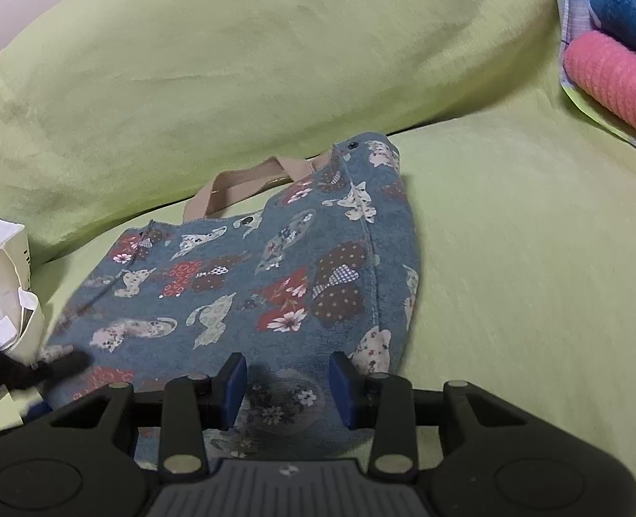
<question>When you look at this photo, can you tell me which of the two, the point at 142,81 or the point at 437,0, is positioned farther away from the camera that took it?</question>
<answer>The point at 142,81.</answer>
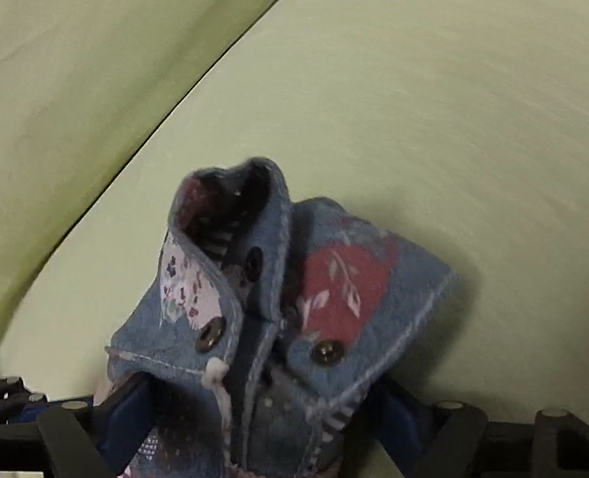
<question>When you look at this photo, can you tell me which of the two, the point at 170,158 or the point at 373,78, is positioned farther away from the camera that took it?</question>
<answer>The point at 170,158.</answer>
